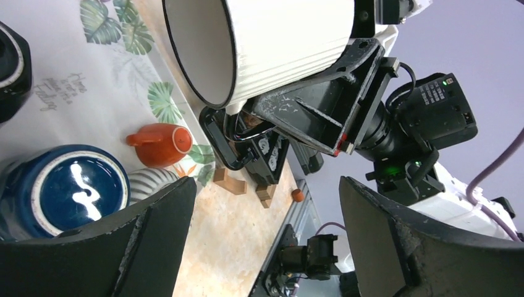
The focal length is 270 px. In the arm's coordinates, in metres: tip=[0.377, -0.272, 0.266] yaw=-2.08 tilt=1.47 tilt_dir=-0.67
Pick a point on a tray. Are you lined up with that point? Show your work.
Tray: at (106, 90)
Spot straight below the gripper: (56, 231)
Gap right in the image: about -0.007 m (as if seen from straight overhead; perspective puts the point's pixel right of the landing spot)
Gap up in the image: about 0.170 m
Image right, in the arm's axes = (cos(yaw), sin(yaw)) = (cos(-2.08), sin(-2.08)) = (-0.487, -0.873)
Image up, in the arm's axes = (-sin(yaw), cos(yaw)) = (0.873, -0.487)
Move = gap right * image right + gap up * image up = -0.007 * (-0.487, -0.873) + 0.170 * (0.873, -0.487) = (0.152, -0.077) m
Goal = tip + move = (0.377, -0.272) + (0.152, -0.077) = (0.529, -0.349) m
Distance to move = sqrt(0.152^2 + (-0.077)^2) = 0.170 m
Lined up (within 0.02 m)? 0.170 >= 0.02, so no
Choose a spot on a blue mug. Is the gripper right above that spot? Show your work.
Blue mug: at (64, 185)
Spot straight below the gripper: (56, 231)
Gap right in the image: about -0.039 m (as if seen from straight overhead; perspective puts the point's pixel right of the landing spot)
Gap up in the image: about 0.017 m
Image right, in the arm's axes = (cos(yaw), sin(yaw)) = (cos(-2.08), sin(-2.08)) = (-0.487, -0.873)
Image up, in the arm's axes = (-sin(yaw), cos(yaw)) = (0.873, -0.487)
Move = gap right * image right + gap up * image up = -0.039 * (-0.487, -0.873) + 0.017 * (0.873, -0.487) = (0.034, 0.026) m
Goal = tip + move = (0.377, -0.272) + (0.034, 0.026) = (0.411, -0.246) m
Distance to move = sqrt(0.034^2 + 0.026^2) = 0.043 m
Lined up (within 0.02 m)? 0.043 >= 0.02, so no
